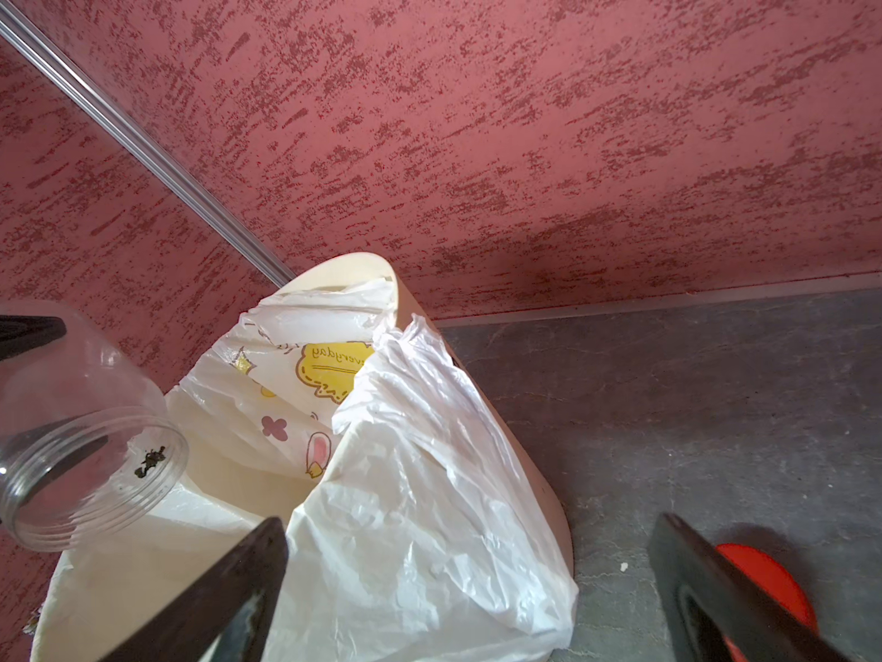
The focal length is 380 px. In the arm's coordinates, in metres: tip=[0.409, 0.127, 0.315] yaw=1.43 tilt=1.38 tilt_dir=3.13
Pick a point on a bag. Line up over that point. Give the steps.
Bag: at (415, 493)
Going straight down, the gripper lands at: (562, 613)
Error right in the picture ≈ -0.041 m
Error up in the picture ≈ 0.035 m
Picture right, in the arm's axes = (cos(yaw), sin(yaw)) = (cos(1.43), sin(1.43)) = (0.140, 0.990)
Picture up, in the arm's axes = (-sin(yaw), cos(yaw)) = (-0.990, 0.140)
Move = error right × picture right + error up × picture up = -0.041 × (0.140, 0.990) + 0.035 × (-0.990, 0.140) = (-0.040, -0.036) m
New position = tip + move = (0.409, 0.127) + (-0.040, -0.036) = (0.369, 0.091) m
Length of the move = √((-0.040)² + (-0.036)²) = 0.054 m
Lined up already (within 0.02 m)? 0.054 ≥ 0.02, so no
